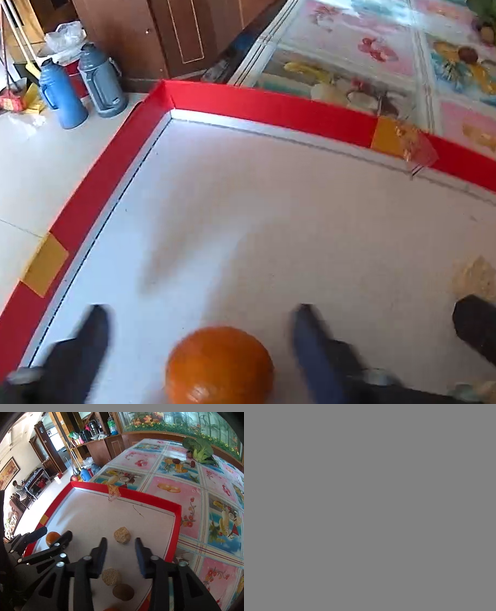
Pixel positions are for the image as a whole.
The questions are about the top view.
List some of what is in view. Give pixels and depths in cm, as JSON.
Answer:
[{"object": "orange", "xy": [218, 375], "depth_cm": 8.9}]

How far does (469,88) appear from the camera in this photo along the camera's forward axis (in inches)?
9.95

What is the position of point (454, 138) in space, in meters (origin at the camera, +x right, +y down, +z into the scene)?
(0.154, -0.049, 0.211)

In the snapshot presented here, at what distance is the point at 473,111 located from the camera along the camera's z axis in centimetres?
23.1

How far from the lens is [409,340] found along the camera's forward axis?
0.404 ft

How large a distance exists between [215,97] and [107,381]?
0.517ft

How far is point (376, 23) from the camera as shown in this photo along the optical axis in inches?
12.75

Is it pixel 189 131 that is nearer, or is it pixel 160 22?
pixel 189 131

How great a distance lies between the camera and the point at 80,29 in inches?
54.61

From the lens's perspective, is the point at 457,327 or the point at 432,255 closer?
the point at 457,327

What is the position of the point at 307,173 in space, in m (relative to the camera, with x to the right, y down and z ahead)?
(0.032, -0.015, 0.176)

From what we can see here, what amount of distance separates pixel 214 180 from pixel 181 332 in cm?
8.0

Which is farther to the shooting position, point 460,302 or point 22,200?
point 22,200

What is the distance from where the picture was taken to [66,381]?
0.211 ft

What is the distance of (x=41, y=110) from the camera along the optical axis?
1.621 m

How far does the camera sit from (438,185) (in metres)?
0.175

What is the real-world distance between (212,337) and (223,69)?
0.219 m

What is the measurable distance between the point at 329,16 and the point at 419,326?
322 millimetres
